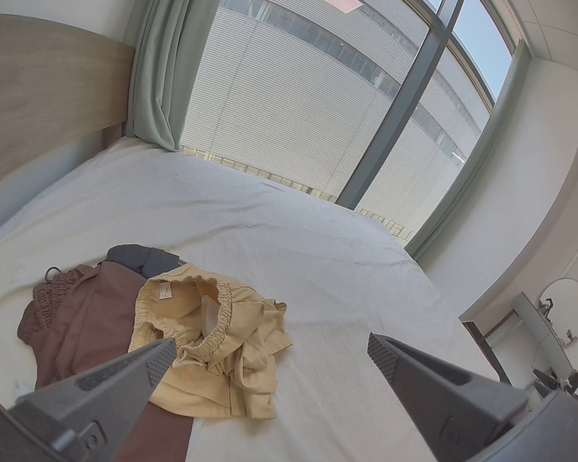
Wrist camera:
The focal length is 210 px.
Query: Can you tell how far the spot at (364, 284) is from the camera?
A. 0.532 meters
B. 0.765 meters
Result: B
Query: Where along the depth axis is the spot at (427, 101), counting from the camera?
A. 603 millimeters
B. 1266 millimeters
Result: B
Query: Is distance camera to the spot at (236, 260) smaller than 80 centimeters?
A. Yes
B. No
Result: A
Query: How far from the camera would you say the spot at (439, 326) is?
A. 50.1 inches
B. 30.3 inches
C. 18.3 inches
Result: B
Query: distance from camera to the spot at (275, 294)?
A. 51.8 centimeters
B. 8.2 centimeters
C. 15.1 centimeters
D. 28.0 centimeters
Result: A
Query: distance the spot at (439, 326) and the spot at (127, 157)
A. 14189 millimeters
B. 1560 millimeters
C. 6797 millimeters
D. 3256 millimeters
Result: B
